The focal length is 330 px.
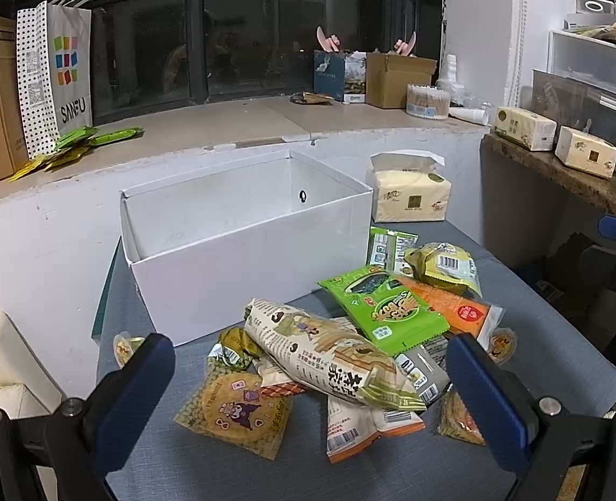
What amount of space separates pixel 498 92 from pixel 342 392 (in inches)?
34.10

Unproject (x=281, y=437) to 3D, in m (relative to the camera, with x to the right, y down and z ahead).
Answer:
(-0.023, 0.160, 0.250)

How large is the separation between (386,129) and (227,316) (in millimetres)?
499

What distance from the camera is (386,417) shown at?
0.228m

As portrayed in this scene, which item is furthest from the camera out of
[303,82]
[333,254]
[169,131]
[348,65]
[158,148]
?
[303,82]

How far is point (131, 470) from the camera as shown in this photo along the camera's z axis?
0.214m

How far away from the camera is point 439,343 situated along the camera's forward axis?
0.279 meters

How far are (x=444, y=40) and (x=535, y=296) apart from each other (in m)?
0.841

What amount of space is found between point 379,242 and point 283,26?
88.1cm

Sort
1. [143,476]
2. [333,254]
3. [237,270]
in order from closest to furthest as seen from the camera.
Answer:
[143,476] → [237,270] → [333,254]

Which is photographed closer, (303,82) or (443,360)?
(443,360)

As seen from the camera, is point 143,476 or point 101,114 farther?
point 101,114

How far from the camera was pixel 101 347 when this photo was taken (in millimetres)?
335

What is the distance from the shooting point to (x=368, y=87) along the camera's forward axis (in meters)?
0.853

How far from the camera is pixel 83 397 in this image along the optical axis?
0.736 m

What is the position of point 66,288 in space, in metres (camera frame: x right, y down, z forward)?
(-0.512, 0.084, 0.560)

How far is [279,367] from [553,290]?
53.61 inches

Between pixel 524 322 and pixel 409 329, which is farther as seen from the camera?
pixel 524 322

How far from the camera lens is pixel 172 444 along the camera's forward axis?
0.243 m

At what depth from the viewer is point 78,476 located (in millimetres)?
43

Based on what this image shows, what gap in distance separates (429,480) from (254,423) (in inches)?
6.26

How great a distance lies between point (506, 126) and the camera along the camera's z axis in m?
0.662

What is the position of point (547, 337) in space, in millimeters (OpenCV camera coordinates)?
(306, 115, 331)
